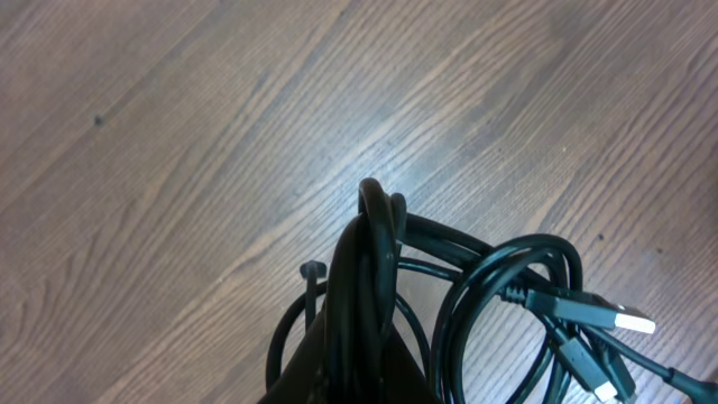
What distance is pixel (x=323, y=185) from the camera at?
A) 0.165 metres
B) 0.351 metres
B
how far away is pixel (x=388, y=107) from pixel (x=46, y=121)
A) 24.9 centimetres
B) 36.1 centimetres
B
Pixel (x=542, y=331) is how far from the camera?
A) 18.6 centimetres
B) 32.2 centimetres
B
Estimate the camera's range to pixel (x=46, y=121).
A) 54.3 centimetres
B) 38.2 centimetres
B
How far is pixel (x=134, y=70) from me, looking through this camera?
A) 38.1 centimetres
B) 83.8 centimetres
A
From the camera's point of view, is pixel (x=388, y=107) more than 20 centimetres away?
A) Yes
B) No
A
